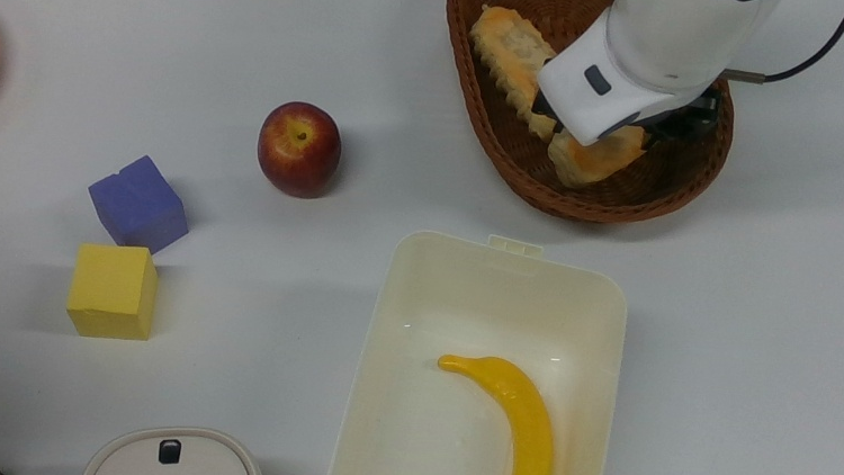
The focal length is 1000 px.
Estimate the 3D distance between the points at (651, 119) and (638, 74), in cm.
9.5
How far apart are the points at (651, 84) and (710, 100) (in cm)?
14.3
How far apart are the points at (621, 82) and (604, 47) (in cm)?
2.7
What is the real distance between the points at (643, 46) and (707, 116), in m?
0.177
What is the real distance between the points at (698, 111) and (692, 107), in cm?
0.9
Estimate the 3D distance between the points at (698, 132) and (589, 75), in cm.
17.8
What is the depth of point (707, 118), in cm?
79.5
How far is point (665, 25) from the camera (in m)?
0.604
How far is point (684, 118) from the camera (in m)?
0.846
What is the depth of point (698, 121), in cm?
80.3
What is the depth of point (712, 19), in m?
0.578
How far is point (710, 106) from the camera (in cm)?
79.7
